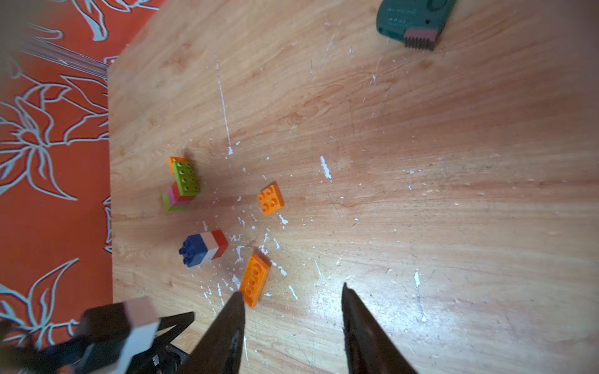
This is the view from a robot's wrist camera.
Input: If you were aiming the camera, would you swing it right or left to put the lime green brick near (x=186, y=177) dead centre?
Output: Left
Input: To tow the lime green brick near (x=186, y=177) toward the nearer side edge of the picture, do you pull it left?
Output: Yes
